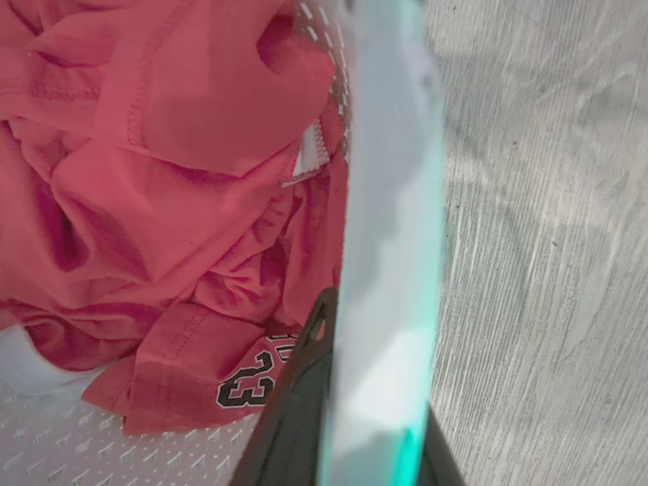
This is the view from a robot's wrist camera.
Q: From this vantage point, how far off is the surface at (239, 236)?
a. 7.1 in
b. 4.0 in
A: a
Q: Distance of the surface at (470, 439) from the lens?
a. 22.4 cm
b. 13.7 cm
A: a
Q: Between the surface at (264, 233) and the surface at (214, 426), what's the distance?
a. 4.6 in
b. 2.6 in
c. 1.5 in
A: a
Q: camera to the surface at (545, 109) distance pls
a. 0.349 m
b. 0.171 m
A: b
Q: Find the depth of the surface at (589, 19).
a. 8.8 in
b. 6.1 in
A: b
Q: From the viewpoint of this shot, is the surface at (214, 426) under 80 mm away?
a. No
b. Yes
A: a
